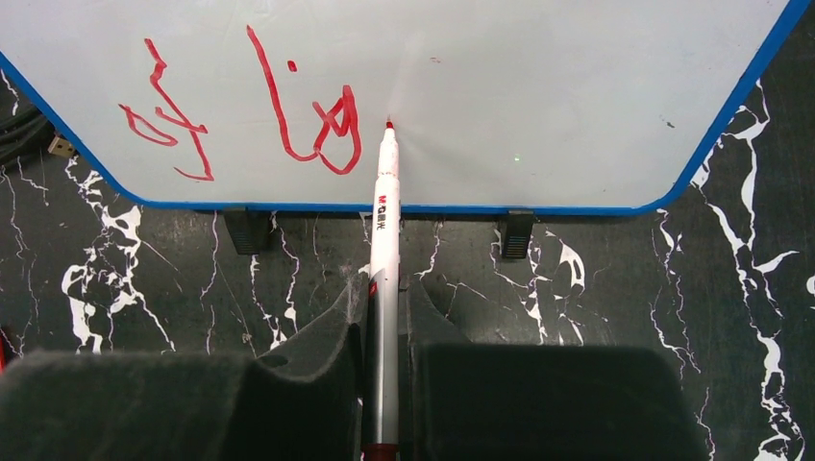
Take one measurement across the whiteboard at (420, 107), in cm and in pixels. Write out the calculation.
Real size ~ 29.7 cm
Edge pixels: (38, 107), (737, 107)
Apparent size = 737 - 38 = 699 px
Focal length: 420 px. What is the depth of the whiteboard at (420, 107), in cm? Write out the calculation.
Distance = focal length * real size / apparent size = 420 * 29.7 / 699 = 17.8 cm
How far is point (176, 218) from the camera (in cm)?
26.3
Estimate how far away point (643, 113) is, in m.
0.167
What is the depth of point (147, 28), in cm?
15.4
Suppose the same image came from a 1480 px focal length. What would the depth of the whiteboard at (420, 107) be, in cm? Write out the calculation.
Distance = focal length * real size / apparent size = 1480 * 29.7 / 699 = 62.9 cm
